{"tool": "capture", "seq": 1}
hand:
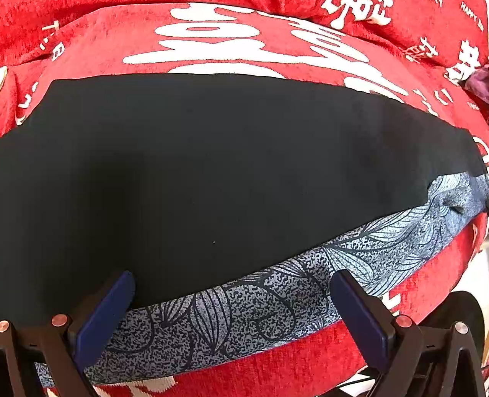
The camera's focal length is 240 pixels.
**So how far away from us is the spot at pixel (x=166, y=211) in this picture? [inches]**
About 4.5 in.

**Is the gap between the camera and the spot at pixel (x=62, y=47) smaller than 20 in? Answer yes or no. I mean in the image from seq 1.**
Yes

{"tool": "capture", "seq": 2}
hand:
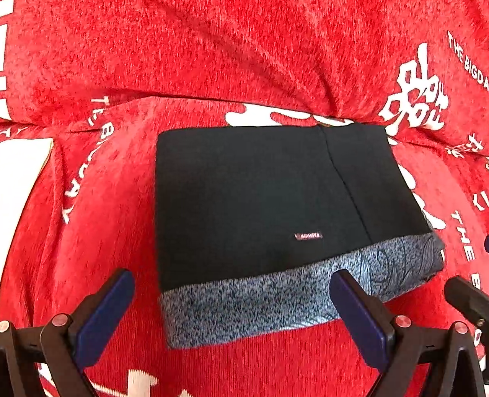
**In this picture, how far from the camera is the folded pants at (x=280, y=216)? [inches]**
About 7.1 in from the camera.

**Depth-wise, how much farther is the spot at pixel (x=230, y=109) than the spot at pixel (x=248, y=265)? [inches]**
7.2 in behind.

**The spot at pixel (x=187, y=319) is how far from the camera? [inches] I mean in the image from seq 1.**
The depth is 3.9 in.

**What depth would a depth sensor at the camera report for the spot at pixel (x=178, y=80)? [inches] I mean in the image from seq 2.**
Approximately 11.3 in.

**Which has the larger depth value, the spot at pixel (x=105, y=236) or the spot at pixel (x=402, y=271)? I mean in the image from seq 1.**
Farther: the spot at pixel (x=402, y=271)

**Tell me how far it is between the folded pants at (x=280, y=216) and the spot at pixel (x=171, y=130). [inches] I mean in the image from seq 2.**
Looks like 5.8 in.

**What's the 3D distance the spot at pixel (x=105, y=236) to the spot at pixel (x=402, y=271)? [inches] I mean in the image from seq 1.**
Roughly 7.7 in in a straight line.

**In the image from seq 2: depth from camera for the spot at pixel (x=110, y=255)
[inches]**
Approximately 7.9 in.

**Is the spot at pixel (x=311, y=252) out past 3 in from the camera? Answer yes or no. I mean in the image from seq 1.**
Yes

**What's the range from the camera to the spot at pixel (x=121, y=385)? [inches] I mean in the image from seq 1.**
Around 3.9 in.

